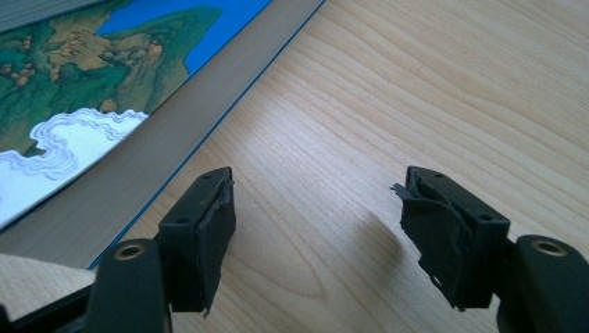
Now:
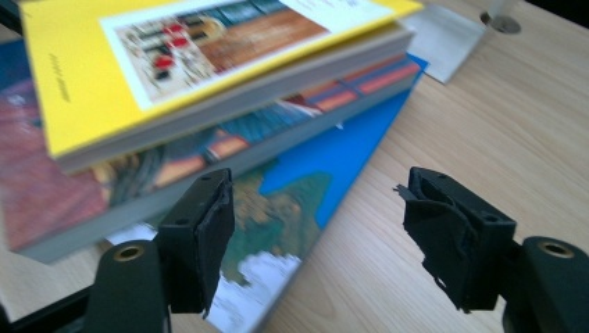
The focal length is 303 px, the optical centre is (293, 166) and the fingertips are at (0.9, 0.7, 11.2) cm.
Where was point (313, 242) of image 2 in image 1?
[173, 90]
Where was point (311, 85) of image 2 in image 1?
out of view
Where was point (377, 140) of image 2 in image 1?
out of view
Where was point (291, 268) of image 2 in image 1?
[127, 127]
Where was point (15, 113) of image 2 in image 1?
out of view
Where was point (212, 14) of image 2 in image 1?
out of view
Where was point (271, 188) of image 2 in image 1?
[119, 27]
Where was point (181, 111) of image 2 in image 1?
out of view
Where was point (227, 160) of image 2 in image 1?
out of view
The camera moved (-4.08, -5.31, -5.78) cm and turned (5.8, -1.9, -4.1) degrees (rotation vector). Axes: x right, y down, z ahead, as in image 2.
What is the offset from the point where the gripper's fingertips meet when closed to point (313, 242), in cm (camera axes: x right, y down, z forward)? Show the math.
In image 1: (173, 90)
Lens distortion: small
Without the rotation = (173, 90) rotated by (-5.8, 1.9, 4.1) degrees = (191, 115)
Disparity in y = 115 − 242 = -127 px
Pixels from centre = 115 − 166 = -51 px
Depth = (focal length × move down − pixels from centre × move ahead) ÷ disparity = (303 × (-5.31) − (-51) × (-5.78)) ÷ (-127) = (-1608.93 − 294.78) ÷ (-127) = -1903.71 ÷ (-127) = 15.0 cm
Right of the camera = (x − centre x) × depth ÷ focal length = (313 − 293) × 15.0 ÷ 303 = 1.0 cm
Down from the camera = (y − centre y) × depth ÷ focal length = (242 − 166) × 15.0 ÷ 303 = 3.8 cm
Offset = (right, down, depth) − fingertips = (1.0, 3.8, 15.0) − (0.9, 0.7, 11.2) = (0.1, 3.1, 3.8) cm
Is that point where the fingertips would close? no
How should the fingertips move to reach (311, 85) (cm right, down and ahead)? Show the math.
In image 1: out of view, so can't triangulate
Estimated depth ≈ 18.7 cm
Right of the camera = (x − centre x) × depth ÷ focal length = (311 − 293) × 18.7 ÷ 303 = 1.1 cm
Down from the camera = (y − centre y) × depth ÷ focal length = (85 − 166) × 18.7 ÷ 303 = -5.0 cm
Offset = (right, down, depth) − fingertips = (1.1, -5.0, 18.7) − (0.9, 0.7, 11.2) = (0.2, -5.7, 7.5) cm
Is that point where the fingertips would close? no
